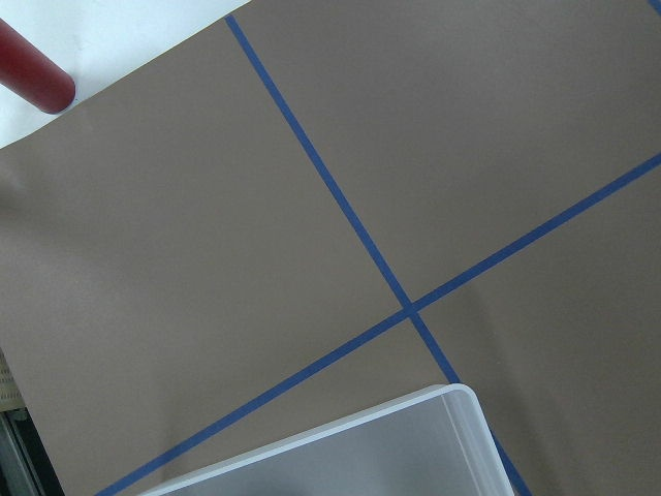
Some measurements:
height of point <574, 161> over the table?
0 mm.

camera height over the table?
496 mm.

